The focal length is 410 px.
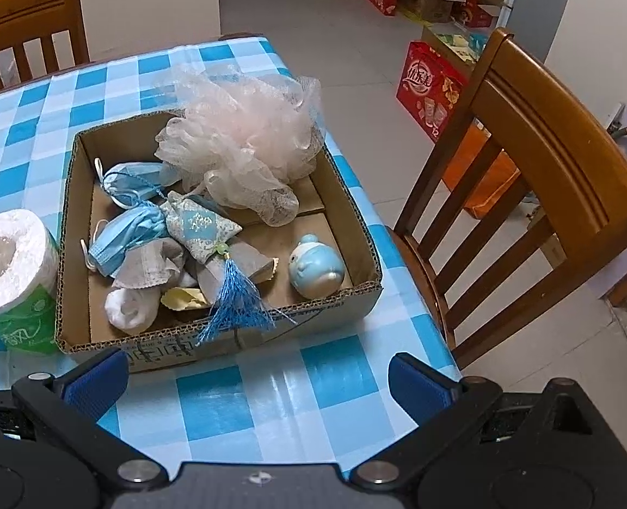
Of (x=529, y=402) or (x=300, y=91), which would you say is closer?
(x=529, y=402)

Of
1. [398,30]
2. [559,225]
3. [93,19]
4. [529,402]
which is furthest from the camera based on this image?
[398,30]

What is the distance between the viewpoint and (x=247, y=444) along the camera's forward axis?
28.9 centimetres

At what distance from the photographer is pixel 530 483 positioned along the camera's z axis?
0.178 ft

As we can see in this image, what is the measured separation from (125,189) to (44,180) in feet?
0.555

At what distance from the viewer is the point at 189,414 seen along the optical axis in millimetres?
297

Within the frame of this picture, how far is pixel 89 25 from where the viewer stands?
1.607 m

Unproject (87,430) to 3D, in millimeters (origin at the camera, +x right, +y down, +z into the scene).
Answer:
(-44, 36, 66)

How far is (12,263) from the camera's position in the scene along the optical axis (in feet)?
0.805

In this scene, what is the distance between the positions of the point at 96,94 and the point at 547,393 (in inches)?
25.75

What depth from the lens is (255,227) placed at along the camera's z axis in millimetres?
391

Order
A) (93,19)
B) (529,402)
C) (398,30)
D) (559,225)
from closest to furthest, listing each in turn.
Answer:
(529,402) < (559,225) < (93,19) < (398,30)

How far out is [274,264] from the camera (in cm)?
35.0

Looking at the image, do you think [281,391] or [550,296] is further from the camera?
[550,296]

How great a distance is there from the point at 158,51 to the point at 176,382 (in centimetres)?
57.8

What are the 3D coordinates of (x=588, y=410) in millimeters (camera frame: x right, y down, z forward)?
(68, 37, 76)

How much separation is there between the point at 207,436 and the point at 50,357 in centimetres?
16.2

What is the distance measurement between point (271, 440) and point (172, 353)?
0.339 ft

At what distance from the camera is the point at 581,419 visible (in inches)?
2.97

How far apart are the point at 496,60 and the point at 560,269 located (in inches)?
13.27

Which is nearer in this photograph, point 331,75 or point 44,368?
point 44,368

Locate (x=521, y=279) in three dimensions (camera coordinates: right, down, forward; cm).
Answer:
(76.9, 8.7, 134.8)

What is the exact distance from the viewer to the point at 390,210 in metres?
1.474
